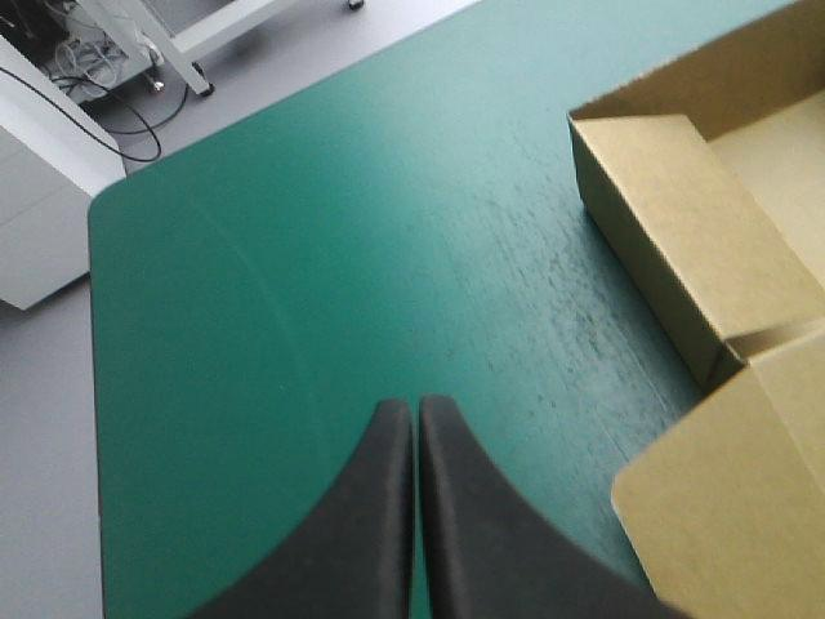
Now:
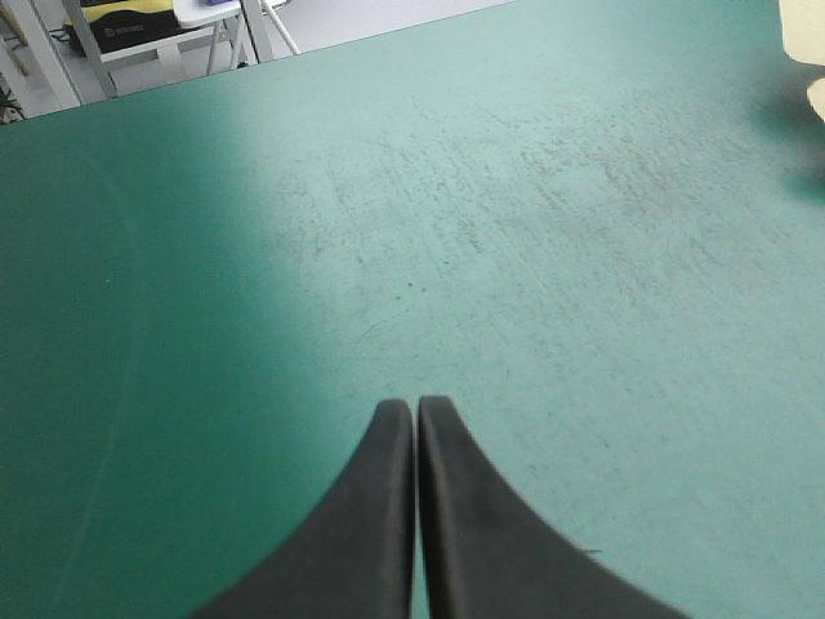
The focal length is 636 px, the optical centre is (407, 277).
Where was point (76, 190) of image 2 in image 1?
[223, 270]
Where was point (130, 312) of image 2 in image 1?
[311, 426]
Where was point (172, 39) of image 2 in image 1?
out of view
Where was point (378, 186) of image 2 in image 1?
[493, 264]
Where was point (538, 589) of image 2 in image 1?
on the gripper
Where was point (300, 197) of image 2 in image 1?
[423, 281]
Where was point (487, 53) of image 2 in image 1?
[584, 41]
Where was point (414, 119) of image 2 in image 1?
[516, 160]
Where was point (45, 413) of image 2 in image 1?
[277, 531]
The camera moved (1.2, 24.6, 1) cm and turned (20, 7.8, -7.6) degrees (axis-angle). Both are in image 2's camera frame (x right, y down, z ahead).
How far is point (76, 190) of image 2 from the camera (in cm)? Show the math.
In image 1: (223, 270)
Lens distortion: small
With the camera's turn undone = (223, 270) rotated by (-20, -7.8, 7.6) degrees = (98, 472)
Parallax in y = 472 − 190 = 282 px
Pixels from centre = 472 − 277 = 195 px
Depth = (focal length × move down − pixels from centre × move ahead) / parallax = (636 × 24.6 − 195 × 1) / 282 = (15645.6 − 195) / 282 = 15450.6 / 282 = 54.8 cm
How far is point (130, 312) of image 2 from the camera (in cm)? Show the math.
In image 1: (311, 426)
Lens distortion: small
With the camera's turn undone = (311, 426) rotated by (-20, -7.8, 7.6) degrees = (156, 679)
Parallax in y = 679 − 312 = 367 px
Pixels from centre = 679 − 277 = 402 px
Depth = (focal length × move down − pixels from centre × move ahead) / parallax = (636 × 24.6 − 402 × 1) / 367 = (15645.6 − 402) / 367 = 15243.6 / 367 = 41.5 cm
